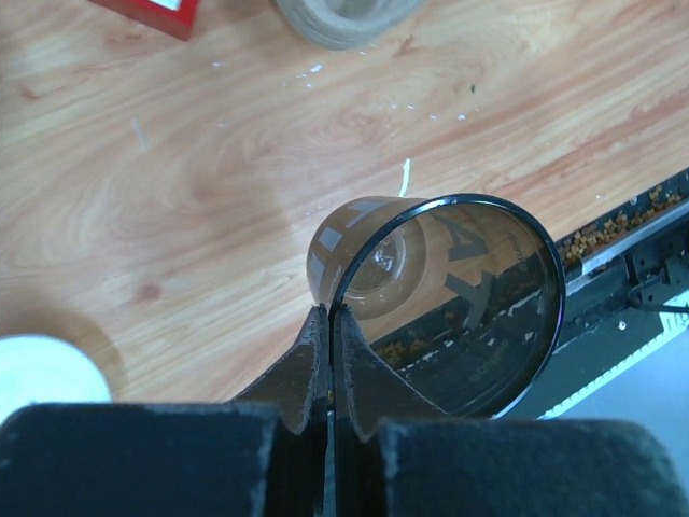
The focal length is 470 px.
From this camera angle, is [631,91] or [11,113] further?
[631,91]

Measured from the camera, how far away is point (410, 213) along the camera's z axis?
0.139m

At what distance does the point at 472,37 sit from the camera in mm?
375

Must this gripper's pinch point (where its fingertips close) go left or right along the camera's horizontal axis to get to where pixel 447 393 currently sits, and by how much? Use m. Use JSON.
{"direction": "right", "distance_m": 0.042}

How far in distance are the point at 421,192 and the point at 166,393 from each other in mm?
246

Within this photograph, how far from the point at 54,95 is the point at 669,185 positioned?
1.797ft

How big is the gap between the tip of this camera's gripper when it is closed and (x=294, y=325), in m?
0.211

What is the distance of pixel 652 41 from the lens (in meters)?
0.438

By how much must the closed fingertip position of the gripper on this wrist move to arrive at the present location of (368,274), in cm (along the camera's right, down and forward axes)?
(1.4, -1.2, 4.8)

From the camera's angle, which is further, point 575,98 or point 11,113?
point 575,98

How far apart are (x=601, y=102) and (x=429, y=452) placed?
482 mm

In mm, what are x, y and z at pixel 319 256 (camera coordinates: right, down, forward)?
(-9, -1, 171)

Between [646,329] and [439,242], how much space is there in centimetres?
40.1

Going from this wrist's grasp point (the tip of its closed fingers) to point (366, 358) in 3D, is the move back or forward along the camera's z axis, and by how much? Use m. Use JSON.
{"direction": "back", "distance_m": 0.048}

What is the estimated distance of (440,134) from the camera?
1.235 ft

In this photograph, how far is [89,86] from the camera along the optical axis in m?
0.290

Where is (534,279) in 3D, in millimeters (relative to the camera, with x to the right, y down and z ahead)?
(69, 8, 169)

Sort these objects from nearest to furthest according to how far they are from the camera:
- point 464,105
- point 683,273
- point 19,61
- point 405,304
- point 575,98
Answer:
point 405,304 → point 19,61 → point 464,105 → point 575,98 → point 683,273

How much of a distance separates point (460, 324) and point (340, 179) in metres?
0.195

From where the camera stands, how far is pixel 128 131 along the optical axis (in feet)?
0.985

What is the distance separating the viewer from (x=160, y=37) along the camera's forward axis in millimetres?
300

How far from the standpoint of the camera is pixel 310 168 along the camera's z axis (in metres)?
0.344

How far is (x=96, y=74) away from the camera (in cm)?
29.0

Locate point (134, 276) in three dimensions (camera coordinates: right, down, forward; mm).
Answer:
(-143, 12, 312)

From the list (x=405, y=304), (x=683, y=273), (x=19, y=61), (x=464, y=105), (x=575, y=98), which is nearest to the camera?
(x=405, y=304)

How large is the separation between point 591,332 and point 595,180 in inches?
5.72

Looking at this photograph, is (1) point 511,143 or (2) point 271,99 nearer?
(2) point 271,99
